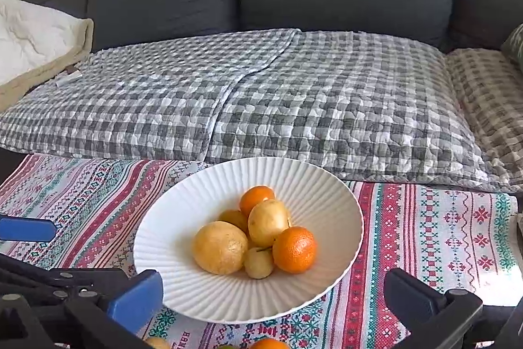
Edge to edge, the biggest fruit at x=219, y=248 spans 4.7 centimeters.
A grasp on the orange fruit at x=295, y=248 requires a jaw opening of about 3.6 centimeters.
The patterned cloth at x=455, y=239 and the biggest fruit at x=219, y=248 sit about 22.6 centimeters from each other.
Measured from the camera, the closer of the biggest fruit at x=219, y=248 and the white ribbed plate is the biggest fruit.
